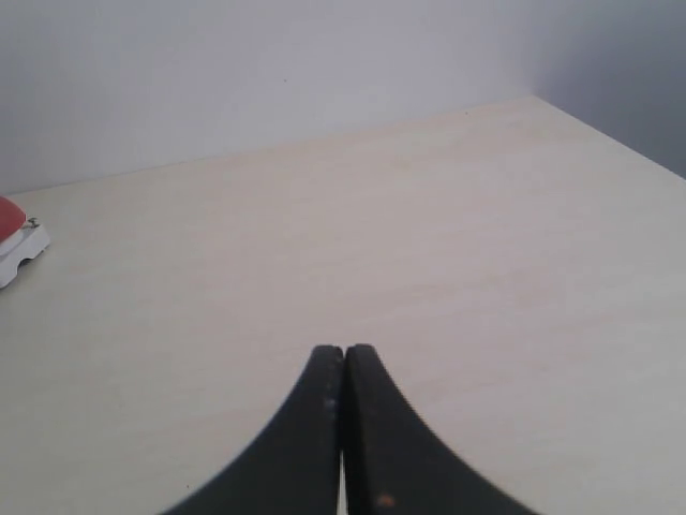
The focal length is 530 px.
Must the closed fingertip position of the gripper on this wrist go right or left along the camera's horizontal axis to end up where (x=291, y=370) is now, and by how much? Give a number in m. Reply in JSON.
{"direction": "left", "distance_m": 0.033}

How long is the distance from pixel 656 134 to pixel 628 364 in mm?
574

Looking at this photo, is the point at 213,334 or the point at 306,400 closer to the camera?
the point at 306,400

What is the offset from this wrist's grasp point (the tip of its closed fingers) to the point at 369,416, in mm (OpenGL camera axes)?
(5, 3, 35)

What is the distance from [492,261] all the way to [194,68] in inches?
15.69

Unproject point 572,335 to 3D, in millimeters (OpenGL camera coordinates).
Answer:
(153, -63, -351)

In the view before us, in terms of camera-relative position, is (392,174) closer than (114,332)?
No

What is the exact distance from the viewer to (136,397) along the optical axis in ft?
1.141

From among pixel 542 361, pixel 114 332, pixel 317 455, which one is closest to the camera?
pixel 317 455

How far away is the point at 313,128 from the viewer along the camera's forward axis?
66.6cm

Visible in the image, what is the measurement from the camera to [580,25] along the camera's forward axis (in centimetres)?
65.9

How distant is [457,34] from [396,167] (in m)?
0.193

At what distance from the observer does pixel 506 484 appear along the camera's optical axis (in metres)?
0.274

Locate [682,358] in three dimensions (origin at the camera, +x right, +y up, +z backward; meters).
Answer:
(0.209, -0.073, -0.326)

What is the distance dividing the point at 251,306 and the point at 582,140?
40.6cm

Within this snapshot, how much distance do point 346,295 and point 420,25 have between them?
1.225 ft

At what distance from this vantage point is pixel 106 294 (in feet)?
1.457

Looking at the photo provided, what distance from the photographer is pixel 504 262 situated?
0.421 meters

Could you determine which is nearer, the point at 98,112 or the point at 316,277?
the point at 316,277

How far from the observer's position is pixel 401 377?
33.7 centimetres

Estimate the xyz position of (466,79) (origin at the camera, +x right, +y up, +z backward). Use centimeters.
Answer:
(15.8, 20.1, -67.0)

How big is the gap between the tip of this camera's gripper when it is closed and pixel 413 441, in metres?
0.043

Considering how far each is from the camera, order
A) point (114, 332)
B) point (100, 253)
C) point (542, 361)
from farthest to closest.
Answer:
point (100, 253)
point (114, 332)
point (542, 361)

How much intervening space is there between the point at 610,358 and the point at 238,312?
10.16 inches

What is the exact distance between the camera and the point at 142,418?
333mm

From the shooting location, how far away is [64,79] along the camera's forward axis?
0.581 m

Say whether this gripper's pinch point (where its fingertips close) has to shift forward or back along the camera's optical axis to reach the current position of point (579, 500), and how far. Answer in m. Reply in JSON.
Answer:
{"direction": "forward", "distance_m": 0.143}
